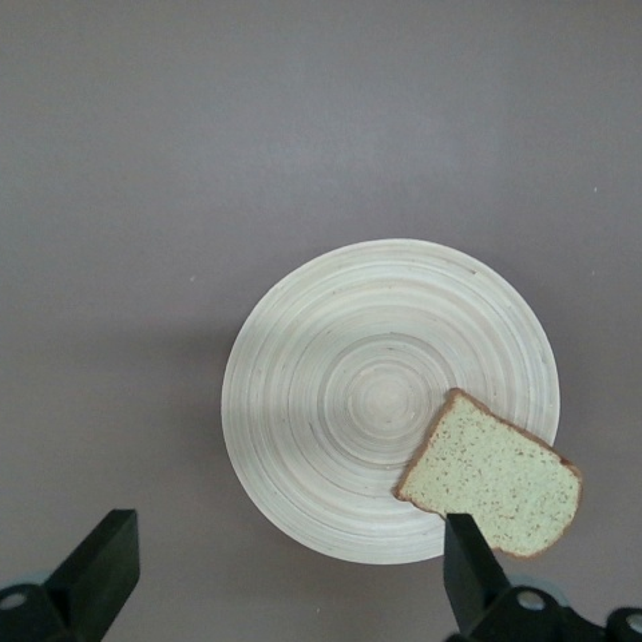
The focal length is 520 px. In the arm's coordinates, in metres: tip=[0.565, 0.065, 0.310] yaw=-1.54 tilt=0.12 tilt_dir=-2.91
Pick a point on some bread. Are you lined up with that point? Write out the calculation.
Bread: at (480, 467)
Where the gripper would land: (306, 328)
Offset right in the image ≈ 0.153 m
Offset up in the image ≈ -0.125 m
Image right, in the arm's axes = (cos(yaw), sin(yaw)) = (cos(-1.54), sin(-1.54)) = (0.031, -1.000)
Image up, in the arm's axes = (-sin(yaw), cos(yaw)) = (1.000, 0.031)
Move = offset right × image right + offset up × image up = 0.153 × (0.031, -1.000) + (-0.125) × (1.000, 0.031) = (-0.120, -0.157) m
New position = tip + move = (0.565, 0.065) + (-0.120, -0.157) = (0.445, -0.092) m
Distance to move = √((-0.120)² + (-0.157)²) = 0.198 m
Lined up (within 0.02 m)? 0.198 ≥ 0.02, so no
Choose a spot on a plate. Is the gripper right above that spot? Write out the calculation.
Plate: at (347, 357)
Where the gripper would land: (306, 328)
Offset right in the image ≈ 0.036 m
Offset up in the image ≈ -0.030 m
Image right, in the arm's axes = (cos(yaw), sin(yaw)) = (cos(-1.54), sin(-1.54)) = (0.031, -1.000)
Image up, in the arm's axes = (-sin(yaw), cos(yaw)) = (1.000, 0.031)
Move = offset right × image right + offset up × image up = 0.036 × (0.031, -1.000) + (-0.030) × (1.000, 0.031) = (-0.029, -0.037) m
New position = tip + move = (0.565, 0.065) + (-0.029, -0.037) = (0.536, 0.028) m
Distance to move = √((-0.029)² + (-0.037)²) = 0.047 m
Lined up (within 0.02 m)? 0.047 ≥ 0.02, so no
